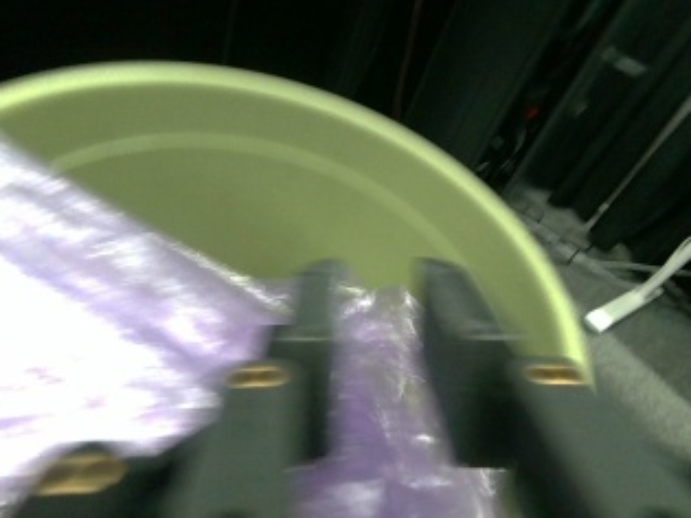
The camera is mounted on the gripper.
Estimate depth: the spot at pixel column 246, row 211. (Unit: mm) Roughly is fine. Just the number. 252
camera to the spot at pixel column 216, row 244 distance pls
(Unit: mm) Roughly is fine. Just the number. 255
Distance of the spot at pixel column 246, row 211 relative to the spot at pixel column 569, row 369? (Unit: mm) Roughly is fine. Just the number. 206
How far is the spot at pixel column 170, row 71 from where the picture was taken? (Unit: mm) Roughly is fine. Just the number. 202
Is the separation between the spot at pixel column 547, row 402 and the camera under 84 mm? Yes.
